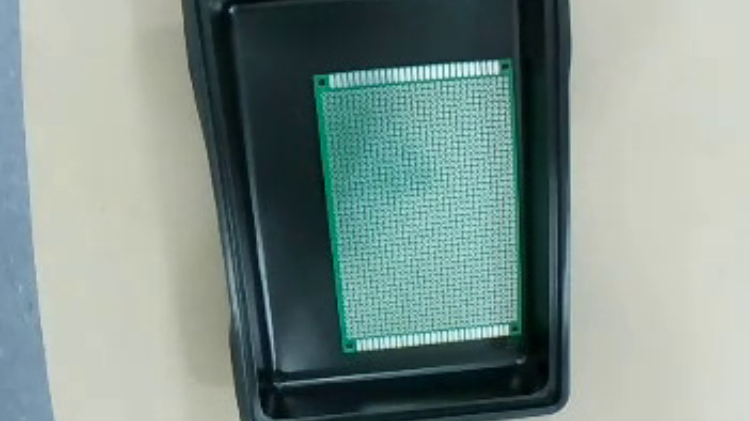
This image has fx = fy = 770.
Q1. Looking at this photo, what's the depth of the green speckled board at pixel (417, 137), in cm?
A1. 30.2 centimetres

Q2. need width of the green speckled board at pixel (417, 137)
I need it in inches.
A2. 3.1 inches

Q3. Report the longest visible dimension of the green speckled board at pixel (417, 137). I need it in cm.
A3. 11.8 centimetres

